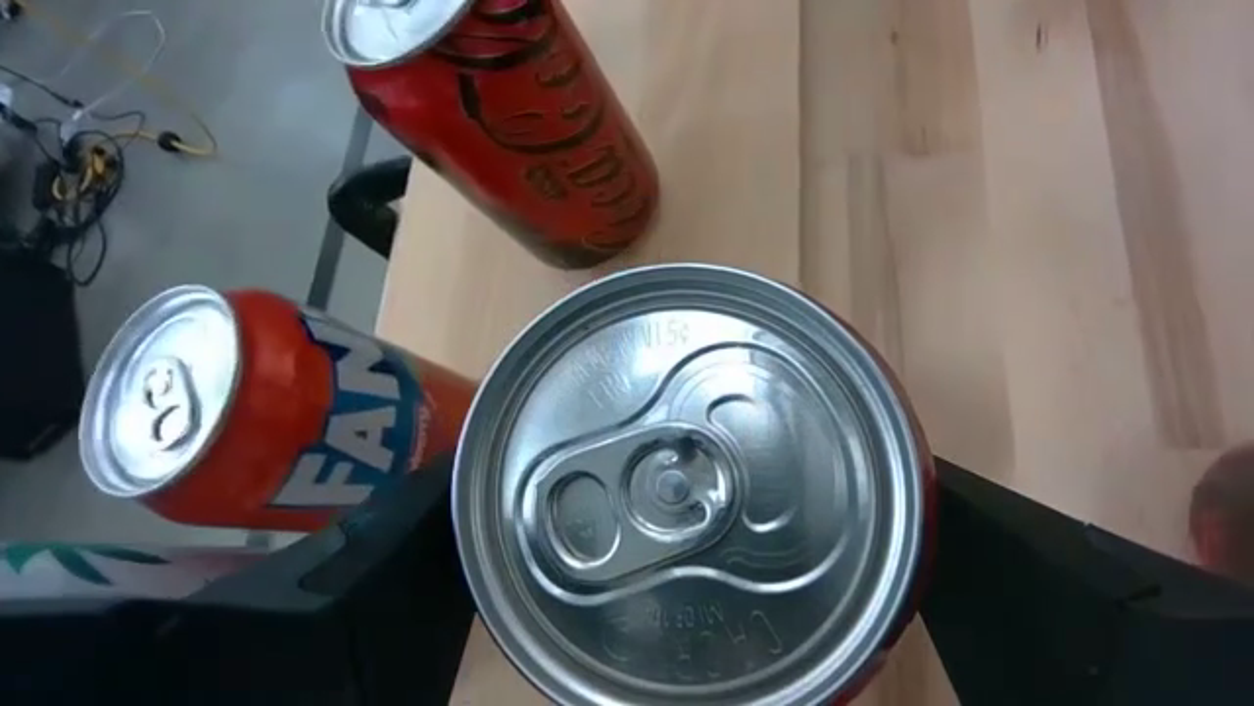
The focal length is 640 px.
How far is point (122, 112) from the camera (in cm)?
226.6
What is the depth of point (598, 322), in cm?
8.6
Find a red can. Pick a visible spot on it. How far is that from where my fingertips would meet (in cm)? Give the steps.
Where the fingertips would meet: pixel (691, 469), depth: about 11.0 cm
Red can: pixel (477, 77), depth: about 16.7 cm
Forward = object depth - fingertip depth = 16.7 - 11.0 = 5.7 cm
Right of the fingertips: about -5.1 cm
Down from the fingertips: about -9.3 cm
Straight-line distance = sqrt(forward^2 + right^2 + down^2) = sqrt(5.7^2 + (-5.1)^2 + (-9.3)^2) = 12.0 cm
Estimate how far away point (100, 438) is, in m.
0.159
